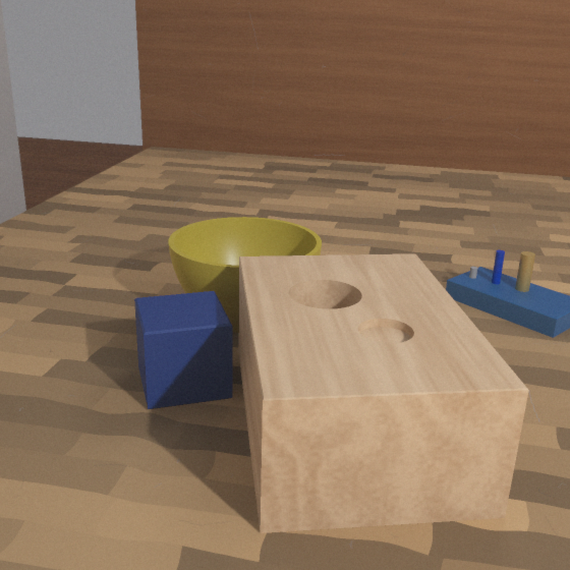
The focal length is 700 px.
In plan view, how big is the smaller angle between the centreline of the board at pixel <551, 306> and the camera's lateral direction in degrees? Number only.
48
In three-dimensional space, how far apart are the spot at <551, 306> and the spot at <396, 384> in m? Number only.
0.213
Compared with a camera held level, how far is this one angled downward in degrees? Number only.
23
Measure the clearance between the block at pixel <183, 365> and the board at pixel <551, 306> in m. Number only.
0.169
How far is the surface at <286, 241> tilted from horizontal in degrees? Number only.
78
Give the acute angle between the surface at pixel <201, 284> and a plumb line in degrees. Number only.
15
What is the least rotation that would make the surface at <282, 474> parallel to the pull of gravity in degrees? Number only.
0
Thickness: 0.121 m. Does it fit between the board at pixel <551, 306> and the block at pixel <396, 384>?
Nope
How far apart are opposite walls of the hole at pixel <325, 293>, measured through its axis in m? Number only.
0.033
